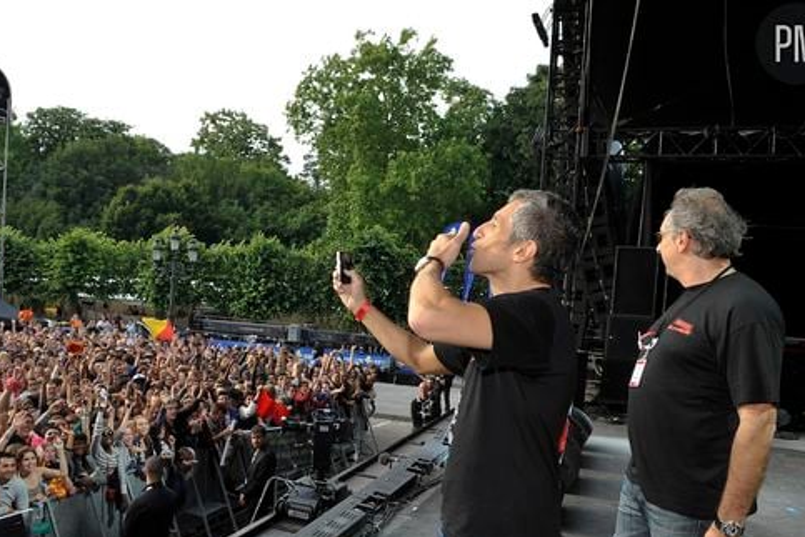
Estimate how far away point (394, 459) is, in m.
6.402
